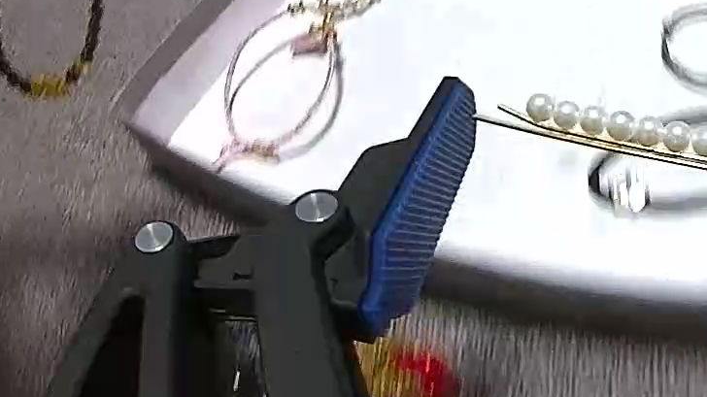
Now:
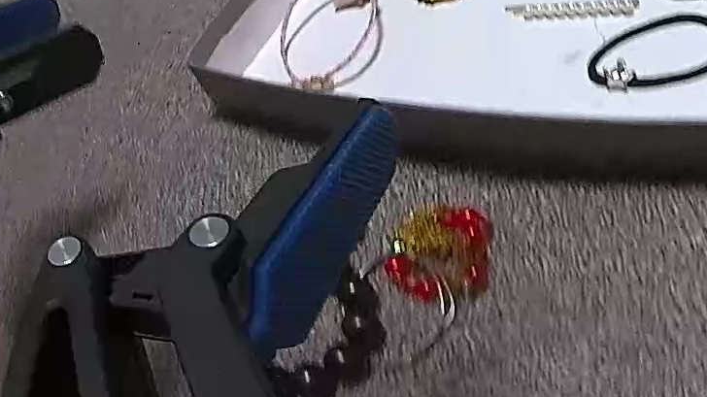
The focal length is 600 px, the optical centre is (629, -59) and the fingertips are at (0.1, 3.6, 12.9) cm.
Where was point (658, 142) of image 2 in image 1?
[674, 298]
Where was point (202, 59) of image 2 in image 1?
[132, 106]
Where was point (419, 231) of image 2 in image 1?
[370, 370]
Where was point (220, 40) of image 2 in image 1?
[157, 82]
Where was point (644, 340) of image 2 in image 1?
out of view
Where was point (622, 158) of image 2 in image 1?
[628, 312]
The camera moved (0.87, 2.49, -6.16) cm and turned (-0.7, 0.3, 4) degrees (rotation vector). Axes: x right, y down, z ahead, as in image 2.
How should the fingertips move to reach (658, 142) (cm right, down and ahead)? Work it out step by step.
In image 1: (674, 298)
Lens distortion: too large to triangulate
Depth by eye ≈ 19.8 cm
Right of the camera ≈ 1.0 cm
Down from the camera ≈ 6.9 cm
From the fingertips = (right, down, depth) - fingertips = (1.0, 6.9, 19.8) - (0.1, 3.6, 12.9) = (0.9, 3.3, 6.9) cm
If I closed now, would that point be between the fingertips? no
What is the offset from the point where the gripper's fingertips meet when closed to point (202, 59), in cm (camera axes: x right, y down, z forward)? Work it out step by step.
In image 1: (132, 106)
Lens distortion: too large to triangulate
Depth by eye ≈ 25.1 cm
Right of the camera ≈ -22.4 cm
Down from the camera ≈ 6.2 cm
From the fingertips = (right, down, depth) - fingertips = (-22.4, 6.2, 25.1) - (0.1, 3.6, 12.9) = (-22.5, 2.6, 12.2) cm
If I closed now, would that point be between the fingertips? no
